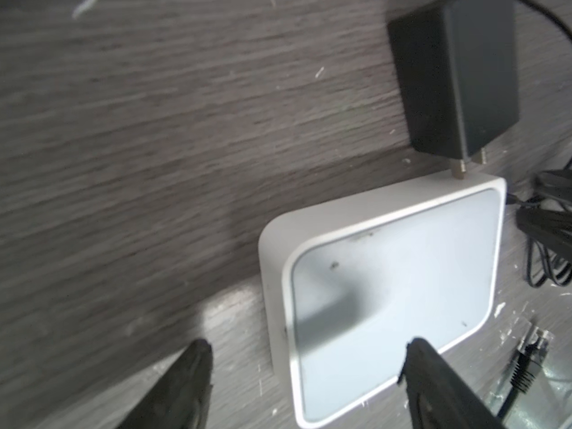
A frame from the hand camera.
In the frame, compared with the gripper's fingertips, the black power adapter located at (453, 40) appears higher.
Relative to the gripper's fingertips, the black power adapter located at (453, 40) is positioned 47 mm to the right, 83 mm up and 40 mm forward.
